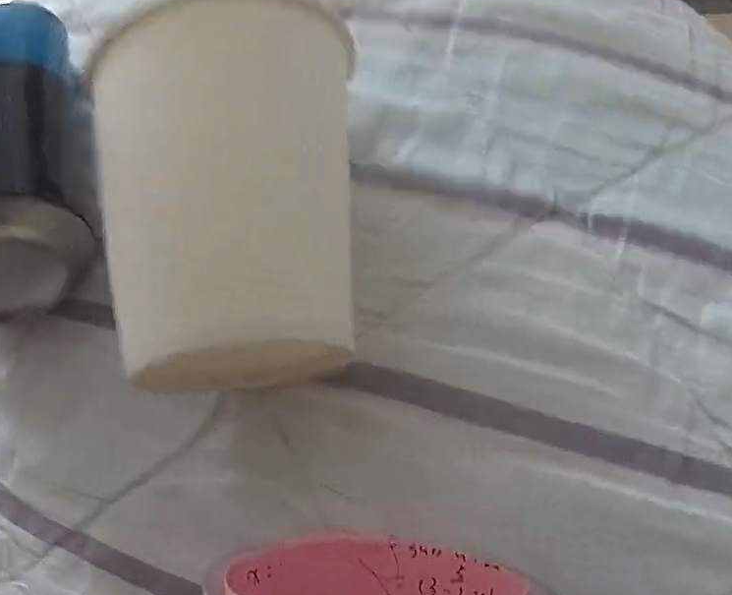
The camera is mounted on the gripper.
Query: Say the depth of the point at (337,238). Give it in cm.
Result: 13.4 centimeters.
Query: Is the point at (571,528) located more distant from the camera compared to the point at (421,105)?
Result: No
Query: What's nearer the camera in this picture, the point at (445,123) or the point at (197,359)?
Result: Should be the point at (197,359).
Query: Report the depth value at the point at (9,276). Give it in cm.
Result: It's 16.2 centimeters away.
